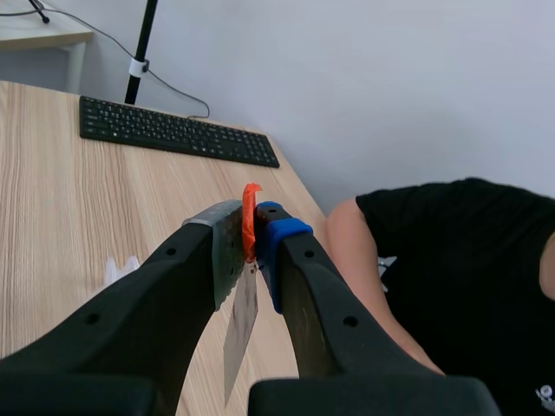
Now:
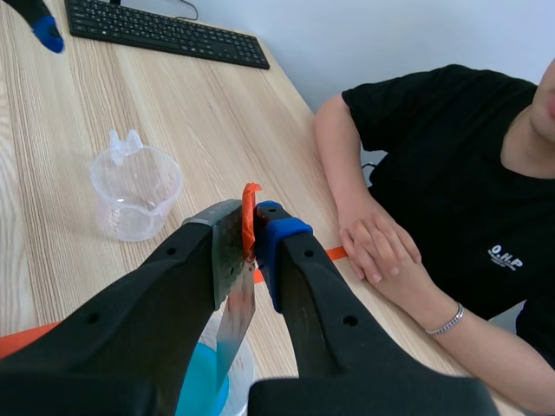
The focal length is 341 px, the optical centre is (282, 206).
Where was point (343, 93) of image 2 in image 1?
[357, 197]
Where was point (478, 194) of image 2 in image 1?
[515, 321]
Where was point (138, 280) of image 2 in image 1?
on the gripper
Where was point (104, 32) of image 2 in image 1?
[115, 134]
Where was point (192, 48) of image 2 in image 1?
[203, 148]
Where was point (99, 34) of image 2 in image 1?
[109, 136]
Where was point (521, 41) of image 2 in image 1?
[533, 150]
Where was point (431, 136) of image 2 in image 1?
[456, 251]
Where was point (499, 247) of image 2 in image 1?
[549, 388]
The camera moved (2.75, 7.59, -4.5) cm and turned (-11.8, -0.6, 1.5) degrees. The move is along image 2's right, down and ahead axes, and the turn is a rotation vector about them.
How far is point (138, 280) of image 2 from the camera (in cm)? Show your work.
Match in image 1: it moves with the camera, so can't triangulate
Depth by eye ≈ 7.4 cm
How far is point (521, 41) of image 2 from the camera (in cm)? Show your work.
Match in image 1: (533, 150)
Lens distortion: small
Corrected for the turn = (533, 150) rotated by (11.8, 0.6, -1.5) degrees = (551, 66)
Disparity in x = 551 − 521 = 30 px
Pixels from centre = 551 − 282 = 269 px
Depth = (focal length × move right − pixels from centre × move ahead) / disparity = (341 × 2.75 − 269 × (-4.5)) / 30 = (937.75 − (-1210.5)) / 30 = 2148.25 / 30 = 71.6 cm
